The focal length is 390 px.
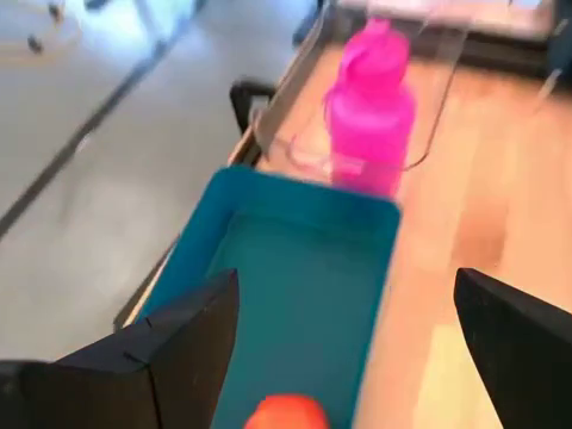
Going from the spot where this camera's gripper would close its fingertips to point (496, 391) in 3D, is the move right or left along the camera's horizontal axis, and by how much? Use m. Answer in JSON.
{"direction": "right", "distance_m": 0.031}

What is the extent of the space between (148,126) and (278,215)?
5.029ft

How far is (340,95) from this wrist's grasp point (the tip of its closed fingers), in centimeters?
23.7

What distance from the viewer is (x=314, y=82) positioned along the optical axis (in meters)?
0.534

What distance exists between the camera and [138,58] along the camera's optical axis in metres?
2.056

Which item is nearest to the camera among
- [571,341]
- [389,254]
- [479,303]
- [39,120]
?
[571,341]

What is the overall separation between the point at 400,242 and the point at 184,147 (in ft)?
4.719

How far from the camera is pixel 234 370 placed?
1.117ft

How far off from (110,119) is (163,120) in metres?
0.259

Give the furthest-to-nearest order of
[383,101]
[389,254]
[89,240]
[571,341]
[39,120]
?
1. [39,120]
2. [89,240]
3. [389,254]
4. [383,101]
5. [571,341]

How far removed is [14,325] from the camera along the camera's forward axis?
1.310 meters

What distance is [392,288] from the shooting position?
1.196ft

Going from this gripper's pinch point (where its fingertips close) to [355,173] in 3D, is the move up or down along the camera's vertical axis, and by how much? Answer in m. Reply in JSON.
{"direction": "up", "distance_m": 0.057}

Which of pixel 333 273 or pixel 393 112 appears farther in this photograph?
pixel 333 273

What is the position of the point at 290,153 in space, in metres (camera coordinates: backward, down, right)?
(-0.424, -0.067, 0.005)

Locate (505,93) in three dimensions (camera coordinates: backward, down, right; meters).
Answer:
(-0.485, -0.158, 0.286)

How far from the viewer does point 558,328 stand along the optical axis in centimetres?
6.7

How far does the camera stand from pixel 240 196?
40.9 centimetres

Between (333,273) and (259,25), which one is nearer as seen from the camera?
(333,273)

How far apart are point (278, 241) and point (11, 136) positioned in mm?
1925

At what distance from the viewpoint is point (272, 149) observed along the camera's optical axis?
17.41 inches

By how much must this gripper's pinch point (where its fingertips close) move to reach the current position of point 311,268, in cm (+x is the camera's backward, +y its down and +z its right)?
(-27.5, 3.4, 1.0)

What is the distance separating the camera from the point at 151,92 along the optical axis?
1899 mm

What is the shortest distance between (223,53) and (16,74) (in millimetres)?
1094

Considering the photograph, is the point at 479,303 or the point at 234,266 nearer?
the point at 479,303

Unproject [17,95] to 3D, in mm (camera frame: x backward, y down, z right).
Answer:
(-1985, -590, -1334)

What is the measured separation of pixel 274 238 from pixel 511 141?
0.304 m
